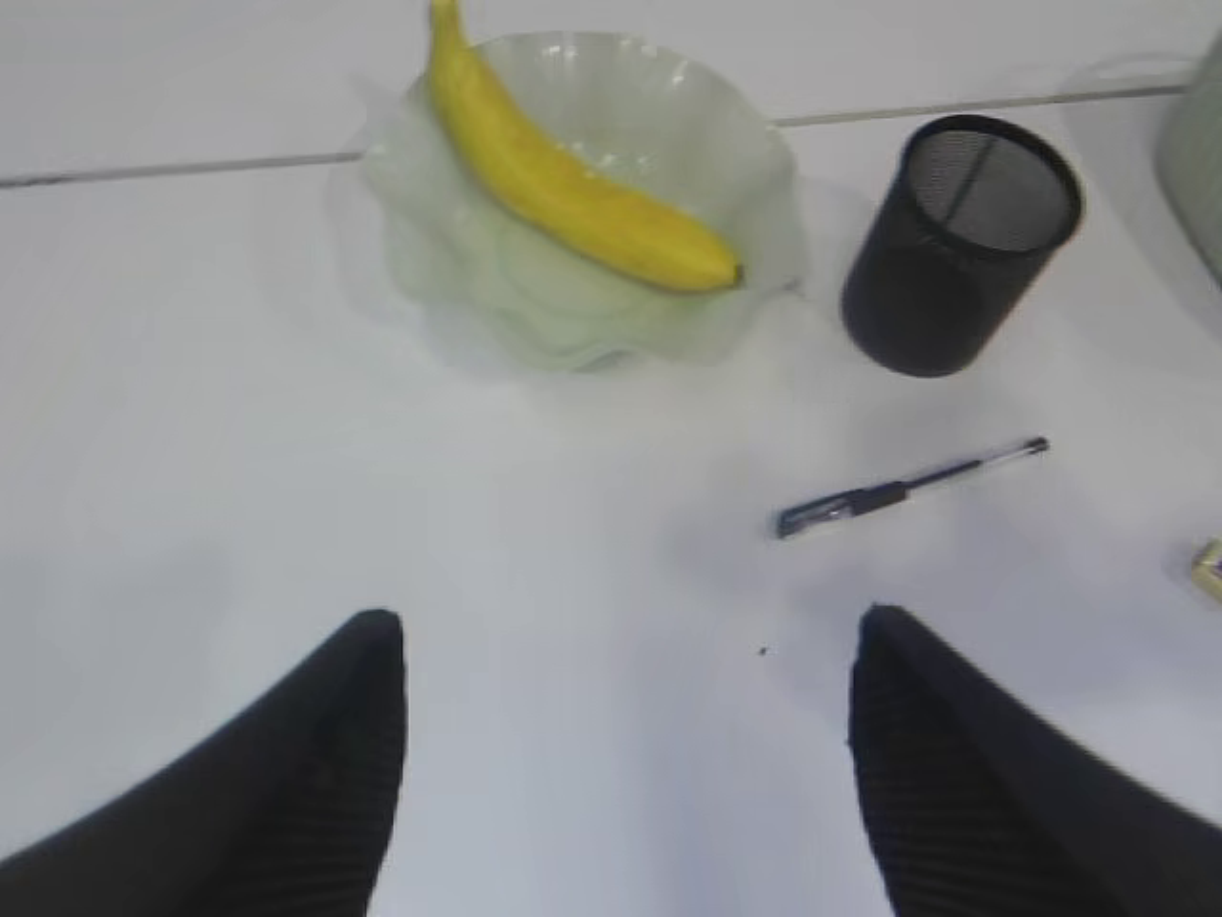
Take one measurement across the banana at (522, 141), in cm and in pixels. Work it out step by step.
Actual size ≈ 17.4 cm
Edges: (430, 57), (689, 292)
Size in pixels = √((689 − 430)² + (292 − 57)²) = 350 px
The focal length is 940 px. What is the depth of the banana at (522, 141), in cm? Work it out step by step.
Depth = focal length × actual size ÷ size in pixels = 940 × 17.4 ÷ 350 = 46.7 cm
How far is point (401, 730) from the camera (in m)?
0.118
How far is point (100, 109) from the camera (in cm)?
53.3
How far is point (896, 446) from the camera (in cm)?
47.2
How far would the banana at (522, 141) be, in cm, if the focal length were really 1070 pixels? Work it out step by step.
Depth = focal length × actual size ÷ size in pixels = 1070 × 17.4 ÷ 350 = 53.2 cm
